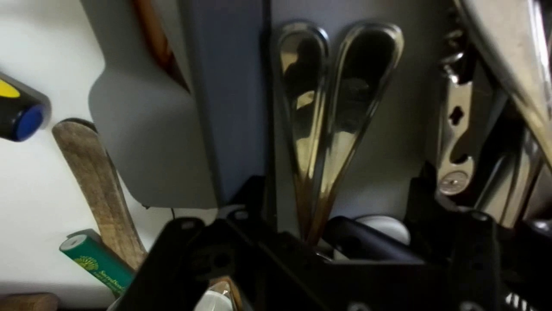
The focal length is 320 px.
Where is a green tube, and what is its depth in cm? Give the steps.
Pixel: (83, 249)
Edge pixels: (89, 272), (106, 250)
Size in the image = sqrt((106 - 89)^2 + (272 - 250)^2) = 28 px
True size ≈ 2.1 cm
Depth = focal length * true size / size in the image = 320 * 2.1 / 28 = 24.0 cm
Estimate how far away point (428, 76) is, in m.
0.142
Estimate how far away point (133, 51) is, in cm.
13.2
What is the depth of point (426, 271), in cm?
9.2
